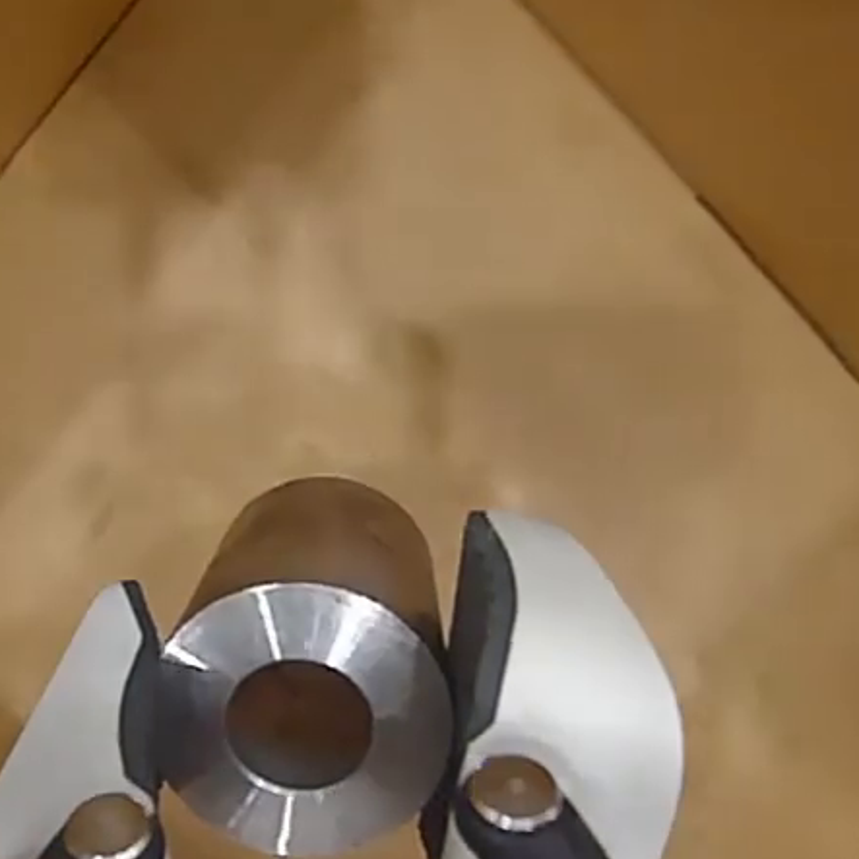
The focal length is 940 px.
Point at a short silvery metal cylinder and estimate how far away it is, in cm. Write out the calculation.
Location: (299, 718)
Opposite edges: (163, 667), (441, 667)
Size in the image = 441 − 163 = 278 px
Real size ≈ 3.3 cm
Depth = focal length × real size ÷ size in the image = 940 × 3.3 ÷ 278 = 11.2 cm
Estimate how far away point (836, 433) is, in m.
0.219
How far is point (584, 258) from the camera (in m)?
0.208
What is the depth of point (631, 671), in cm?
10.2
